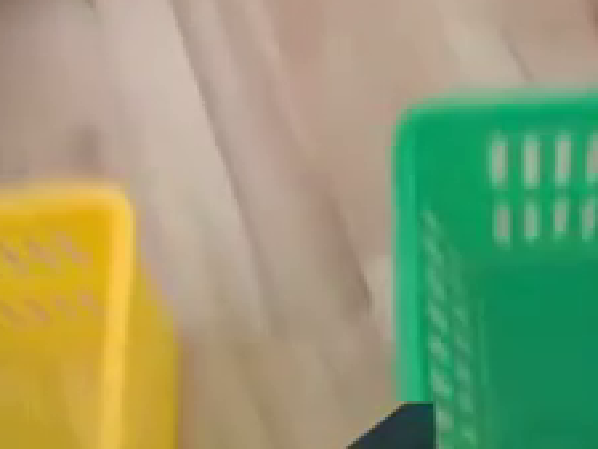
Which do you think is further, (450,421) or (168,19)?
(168,19)

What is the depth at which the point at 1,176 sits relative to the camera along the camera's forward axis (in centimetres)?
26.6

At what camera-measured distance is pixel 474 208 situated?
0.672 feet

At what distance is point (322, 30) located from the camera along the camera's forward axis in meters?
0.260

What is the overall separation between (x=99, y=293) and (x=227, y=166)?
52 millimetres

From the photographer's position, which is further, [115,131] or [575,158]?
[115,131]

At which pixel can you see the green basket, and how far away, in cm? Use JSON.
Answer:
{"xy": [575, 338], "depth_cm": 20.7}

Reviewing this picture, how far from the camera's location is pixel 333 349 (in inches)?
8.80

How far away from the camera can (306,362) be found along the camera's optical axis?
224 millimetres

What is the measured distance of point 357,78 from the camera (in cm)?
25.1

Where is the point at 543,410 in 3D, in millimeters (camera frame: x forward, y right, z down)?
(202, 59, 45)

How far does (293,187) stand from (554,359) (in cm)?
8.5

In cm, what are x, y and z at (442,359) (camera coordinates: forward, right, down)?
(18.3, 3.1, 2.9)

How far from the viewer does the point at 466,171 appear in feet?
0.640

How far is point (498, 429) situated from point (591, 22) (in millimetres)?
120

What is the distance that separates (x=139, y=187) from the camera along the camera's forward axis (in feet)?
0.834

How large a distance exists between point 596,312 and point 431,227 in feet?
0.164

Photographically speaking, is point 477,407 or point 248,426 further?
point 248,426
